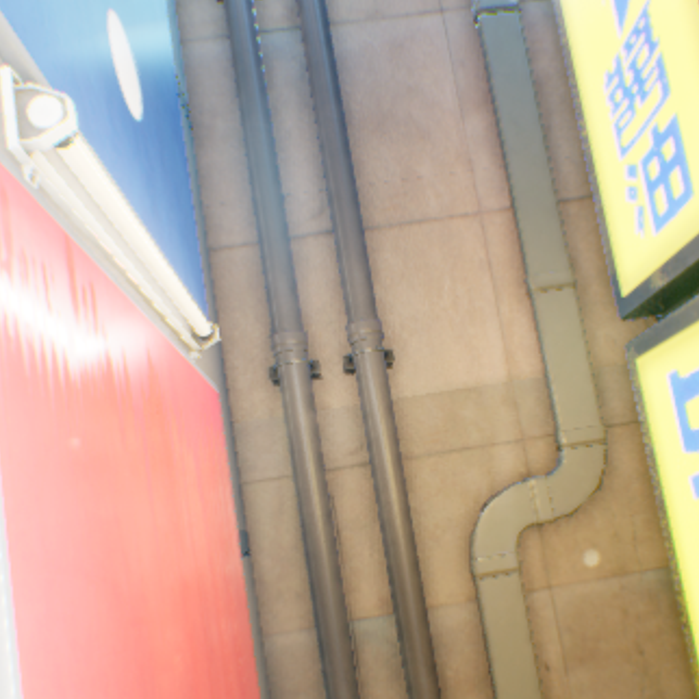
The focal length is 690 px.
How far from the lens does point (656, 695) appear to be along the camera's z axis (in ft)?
13.9

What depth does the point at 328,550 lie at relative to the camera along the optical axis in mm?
4140

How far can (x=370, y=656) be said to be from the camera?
430 centimetres

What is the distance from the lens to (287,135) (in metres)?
5.25

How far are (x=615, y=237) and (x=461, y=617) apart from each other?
269cm

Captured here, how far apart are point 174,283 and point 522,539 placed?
293 centimetres

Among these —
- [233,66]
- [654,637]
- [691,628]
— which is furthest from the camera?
[233,66]

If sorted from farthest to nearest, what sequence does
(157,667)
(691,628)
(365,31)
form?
(365,31) > (691,628) > (157,667)

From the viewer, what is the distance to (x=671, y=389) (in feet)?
13.2

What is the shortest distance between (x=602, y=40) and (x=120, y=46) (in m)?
3.01

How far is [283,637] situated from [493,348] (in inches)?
95.1

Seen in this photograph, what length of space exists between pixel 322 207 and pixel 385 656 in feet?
10.2

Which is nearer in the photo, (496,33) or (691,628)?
(691,628)

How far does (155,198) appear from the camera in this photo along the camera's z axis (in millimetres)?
3096

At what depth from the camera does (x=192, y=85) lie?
535cm

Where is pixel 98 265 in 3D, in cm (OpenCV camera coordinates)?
(-72, -23, 209)

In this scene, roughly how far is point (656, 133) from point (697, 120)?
1.38 feet

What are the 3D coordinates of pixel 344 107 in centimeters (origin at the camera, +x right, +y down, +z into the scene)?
(-3, -170, 531)

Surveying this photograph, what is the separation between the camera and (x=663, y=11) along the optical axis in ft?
12.5

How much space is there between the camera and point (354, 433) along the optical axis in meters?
4.69

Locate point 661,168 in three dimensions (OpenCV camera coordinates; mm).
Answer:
(1731, -976, 3951)

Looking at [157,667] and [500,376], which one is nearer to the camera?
[157,667]

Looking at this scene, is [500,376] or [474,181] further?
[474,181]
